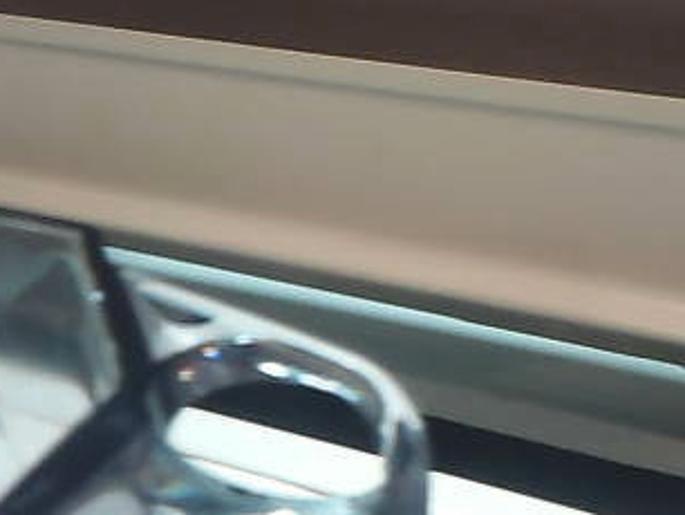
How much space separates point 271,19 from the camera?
1.111 feet

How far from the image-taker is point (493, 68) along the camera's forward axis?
0.310 meters

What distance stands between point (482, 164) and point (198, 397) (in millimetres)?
101

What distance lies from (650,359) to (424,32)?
125mm

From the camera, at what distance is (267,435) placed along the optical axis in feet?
0.797

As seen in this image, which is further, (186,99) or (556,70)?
(186,99)

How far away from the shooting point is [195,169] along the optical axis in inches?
13.19

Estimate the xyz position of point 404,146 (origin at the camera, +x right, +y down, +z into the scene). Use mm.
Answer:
(18, -32, 295)

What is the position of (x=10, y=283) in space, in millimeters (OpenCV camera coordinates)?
(-94, 7, 302)

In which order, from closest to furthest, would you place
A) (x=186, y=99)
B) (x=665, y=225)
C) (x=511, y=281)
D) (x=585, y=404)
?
(x=585, y=404) → (x=665, y=225) → (x=511, y=281) → (x=186, y=99)

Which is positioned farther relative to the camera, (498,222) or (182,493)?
(498,222)

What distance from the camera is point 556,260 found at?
0.942 ft

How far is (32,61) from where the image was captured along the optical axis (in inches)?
13.69

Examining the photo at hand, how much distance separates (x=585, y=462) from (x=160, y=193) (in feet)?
0.588

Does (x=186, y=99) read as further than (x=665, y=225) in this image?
Yes

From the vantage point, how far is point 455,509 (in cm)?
21.7

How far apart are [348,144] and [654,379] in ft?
0.376

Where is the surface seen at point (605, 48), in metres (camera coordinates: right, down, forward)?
(0.076, -0.061, 0.288)

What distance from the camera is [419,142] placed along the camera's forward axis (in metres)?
0.292

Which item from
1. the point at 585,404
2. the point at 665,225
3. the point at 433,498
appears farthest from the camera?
the point at 665,225

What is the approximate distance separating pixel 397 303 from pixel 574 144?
0.066 m

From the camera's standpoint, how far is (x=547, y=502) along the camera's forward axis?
0.710 ft

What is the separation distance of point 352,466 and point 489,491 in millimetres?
32
